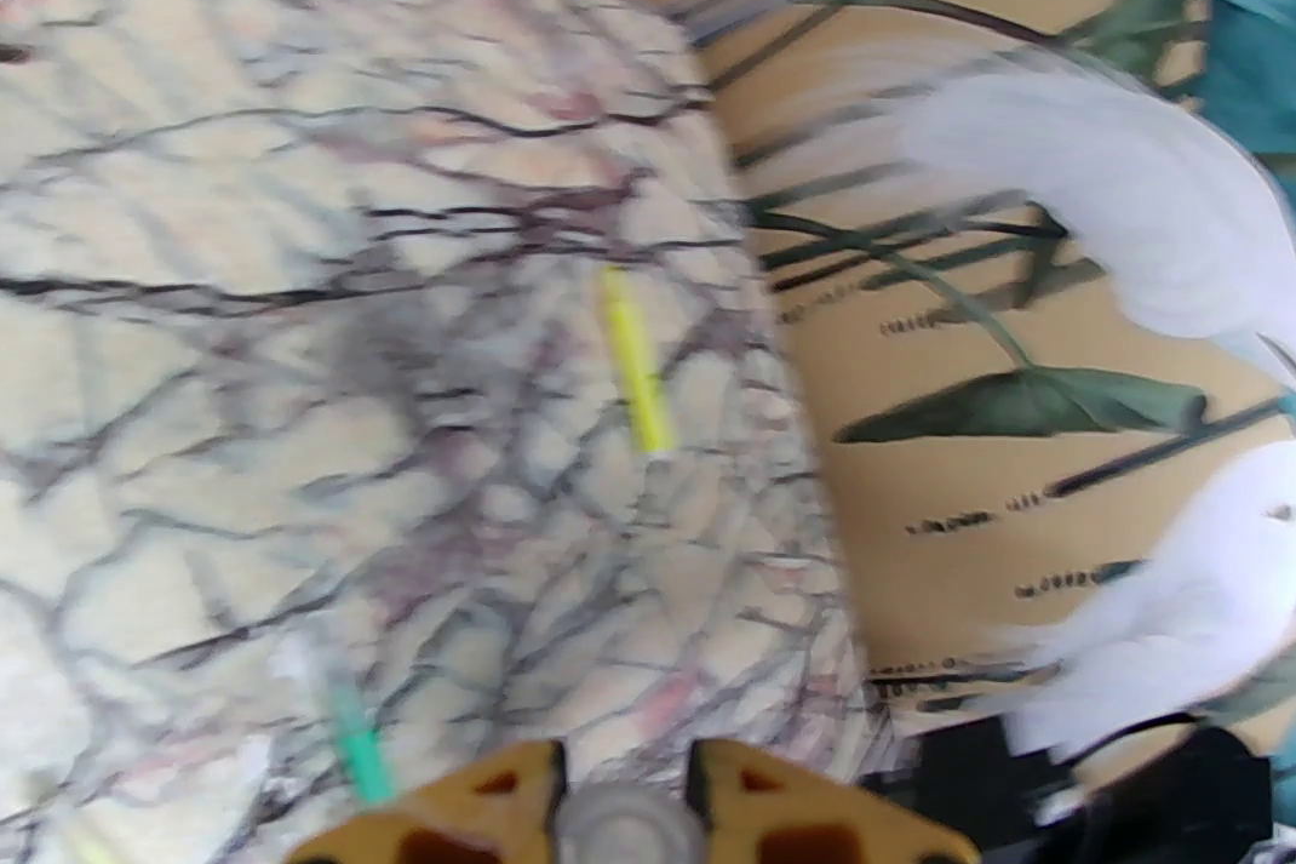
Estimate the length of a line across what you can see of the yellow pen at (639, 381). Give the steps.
Real size ~ 12.3 cm
Endpoints: (609, 266), (659, 457)
Apparent size = sqrt((659 - 609)**2 + (457 - 266)**2) = 197 px
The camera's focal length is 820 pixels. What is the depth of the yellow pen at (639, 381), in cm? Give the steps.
Depth = focal length * real size / apparent size = 820 * 12.3 / 197 = 51.2 cm
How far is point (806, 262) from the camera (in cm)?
74.4
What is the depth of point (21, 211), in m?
0.21
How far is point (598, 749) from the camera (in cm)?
39.3
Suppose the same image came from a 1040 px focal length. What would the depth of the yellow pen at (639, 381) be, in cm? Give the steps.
Depth = focal length * real size / apparent size = 1040 * 12.3 / 197 = 64.9 cm
